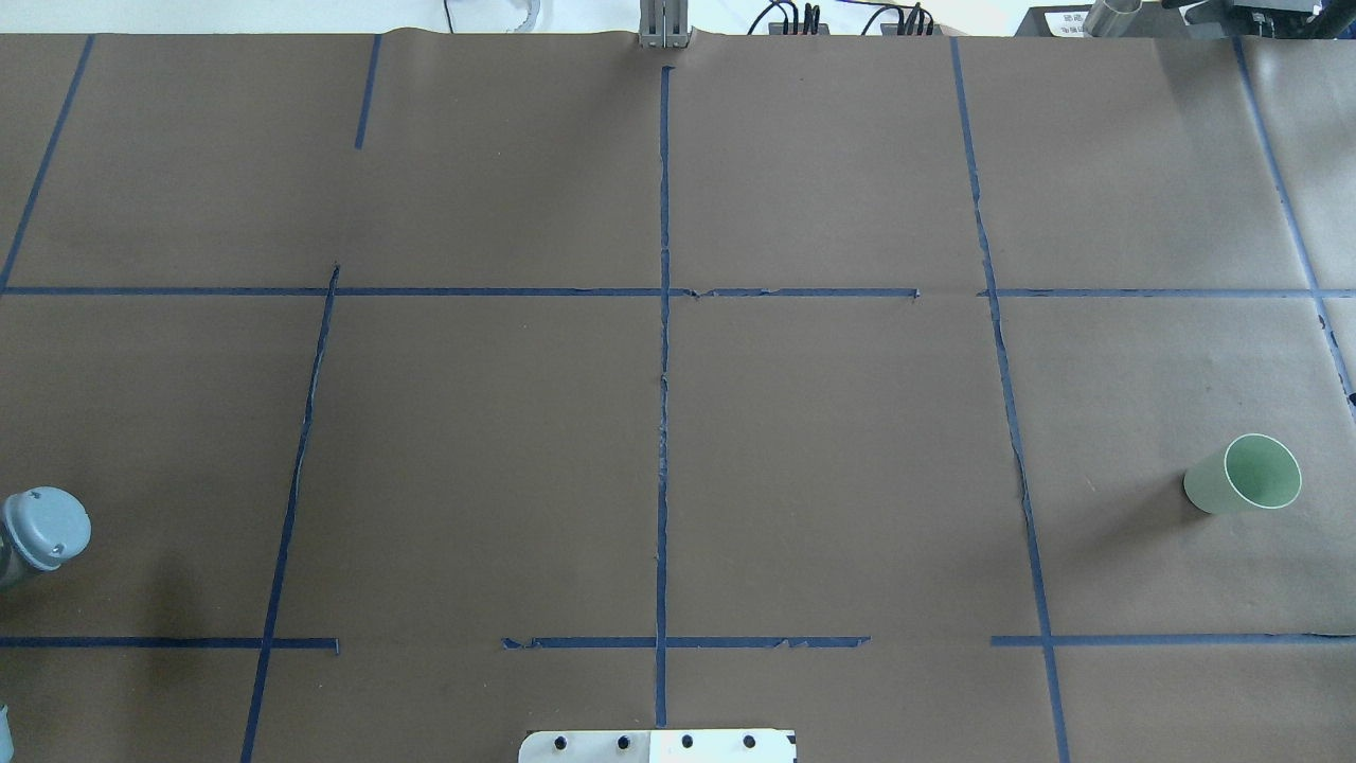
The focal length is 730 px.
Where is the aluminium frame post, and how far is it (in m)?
(662, 23), 0.992 m
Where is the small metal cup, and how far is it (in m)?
(1106, 19), 1.077 m
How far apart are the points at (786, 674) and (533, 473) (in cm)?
34.2
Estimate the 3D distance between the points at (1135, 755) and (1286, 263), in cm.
63.5
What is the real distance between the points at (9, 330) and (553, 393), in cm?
64.9
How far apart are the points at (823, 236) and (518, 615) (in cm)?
57.5
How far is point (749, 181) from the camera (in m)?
0.952
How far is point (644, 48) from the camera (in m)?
1.022
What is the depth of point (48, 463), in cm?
81.6
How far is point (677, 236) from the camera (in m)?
0.928
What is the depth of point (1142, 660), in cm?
75.7
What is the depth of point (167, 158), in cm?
95.8
